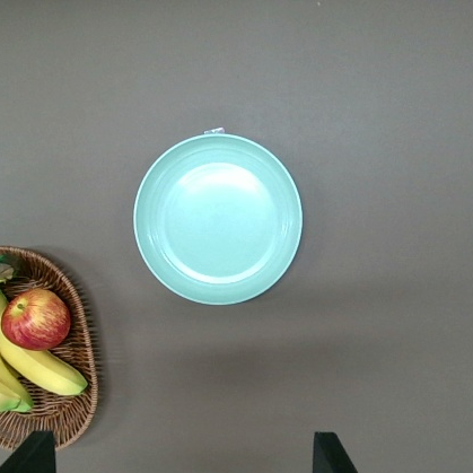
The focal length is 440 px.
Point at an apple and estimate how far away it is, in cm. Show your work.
Position in the image: (35, 318)
Edges: (14, 298), (59, 344)
Apparent size = √((59 - 14)² + (344 - 298)²) = 64 px
Physical size ≈ 7.6 cm
Distance from the camera = focal length · physical size / apparent size = 440 · 7.6 / 64 = 52.2 cm
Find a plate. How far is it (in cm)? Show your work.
Position in the image: (218, 211)
Edges: (218, 133), (218, 304)
Apparent size = 304 - 133 = 171 px
Physical size ≈ 19.8 cm
Distance from the camera = focal length · physical size / apparent size = 440 · 19.8 / 171 = 50.9 cm
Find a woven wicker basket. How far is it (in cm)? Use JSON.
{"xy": [66, 417], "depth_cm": 58.0}
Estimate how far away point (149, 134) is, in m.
0.528
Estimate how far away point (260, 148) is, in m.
0.490
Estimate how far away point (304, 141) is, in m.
0.508
